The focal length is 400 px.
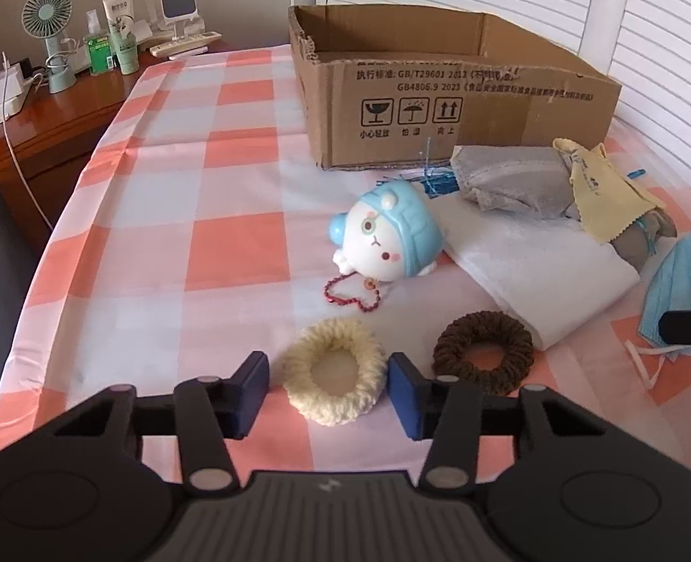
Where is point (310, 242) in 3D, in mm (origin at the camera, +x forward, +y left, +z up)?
(222, 20, 21)

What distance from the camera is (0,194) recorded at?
1.440 feet

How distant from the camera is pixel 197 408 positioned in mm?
85

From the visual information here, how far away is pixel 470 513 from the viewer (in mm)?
52

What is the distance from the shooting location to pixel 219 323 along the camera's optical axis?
0.602 ft

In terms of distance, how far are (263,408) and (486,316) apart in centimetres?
10.5

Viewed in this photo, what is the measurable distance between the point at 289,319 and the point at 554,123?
24.4 centimetres

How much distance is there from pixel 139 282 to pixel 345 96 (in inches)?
6.29

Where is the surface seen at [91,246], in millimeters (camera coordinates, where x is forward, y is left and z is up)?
(208, 153, 20)

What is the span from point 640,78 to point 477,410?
0.54 metres

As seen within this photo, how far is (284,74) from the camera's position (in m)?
0.39

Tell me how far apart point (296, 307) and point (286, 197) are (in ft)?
0.28

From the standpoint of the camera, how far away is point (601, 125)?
0.27m

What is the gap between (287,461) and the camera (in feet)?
0.47

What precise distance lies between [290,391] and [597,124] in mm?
310

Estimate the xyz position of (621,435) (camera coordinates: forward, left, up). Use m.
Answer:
(0.065, -0.058, -0.032)

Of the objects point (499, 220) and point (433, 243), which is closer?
point (433, 243)

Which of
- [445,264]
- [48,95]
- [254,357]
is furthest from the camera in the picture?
[48,95]

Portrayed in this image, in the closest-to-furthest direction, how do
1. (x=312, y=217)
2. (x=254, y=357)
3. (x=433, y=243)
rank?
1. (x=254, y=357)
2. (x=433, y=243)
3. (x=312, y=217)

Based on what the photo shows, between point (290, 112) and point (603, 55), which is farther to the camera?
point (603, 55)

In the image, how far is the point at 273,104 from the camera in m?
0.34

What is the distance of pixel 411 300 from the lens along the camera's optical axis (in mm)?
196

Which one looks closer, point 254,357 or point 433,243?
point 254,357
